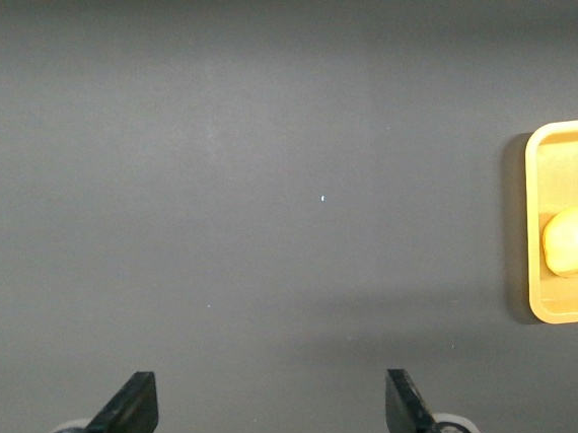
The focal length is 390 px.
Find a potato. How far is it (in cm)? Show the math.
Location: (573, 240)
Edge pixels: (573, 207), (573, 275)
Apparent size = 275 − 207 = 68 px
True size ≈ 8.7 cm
Distance from the camera = focal length × true size ÷ apparent size = 390 × 8.7 ÷ 68 = 49.9 cm
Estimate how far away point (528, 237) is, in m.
0.510
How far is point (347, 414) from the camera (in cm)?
56.7
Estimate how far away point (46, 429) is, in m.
0.574
